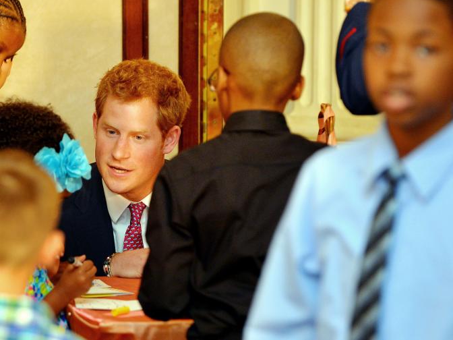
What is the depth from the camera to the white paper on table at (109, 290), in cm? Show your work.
Edges: (84, 294), (133, 293)
Real size parallel to the image plane ≈ 14.7 cm
Size in pixels = √((133 − 84)² + (294 − 293)²) = 49 px
Focal length ≈ 1750 px
Depth = focal length × real size / size in pixels = 1750 × 14.7 / 49 = 525.0 cm
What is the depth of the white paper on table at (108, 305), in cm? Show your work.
Edges: (74, 303), (140, 306)
Real size parallel to the image plane ≈ 18.5 cm
Size in pixels = √((140 − 74)² + (306 − 303)²) = 66 px
Depth = focal length × real size / size in pixels = 1750 × 18.5 / 66 = 490.5 cm
